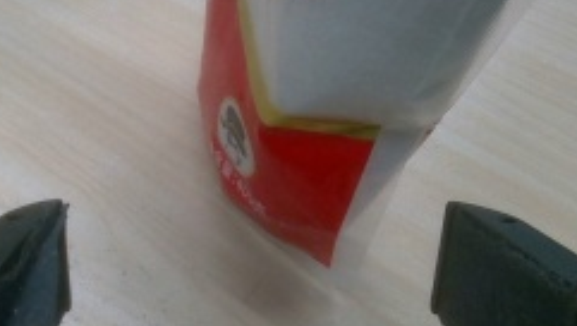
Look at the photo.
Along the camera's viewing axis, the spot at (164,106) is 203 mm out.
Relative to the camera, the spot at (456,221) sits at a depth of 99 mm.
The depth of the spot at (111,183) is 172 mm.
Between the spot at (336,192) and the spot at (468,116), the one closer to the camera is the spot at (336,192).
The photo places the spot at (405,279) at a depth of 178 mm.
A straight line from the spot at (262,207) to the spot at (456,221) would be 65 mm long.
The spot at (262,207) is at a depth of 152 mm.
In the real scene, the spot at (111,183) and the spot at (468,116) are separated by 161 mm, point to point.
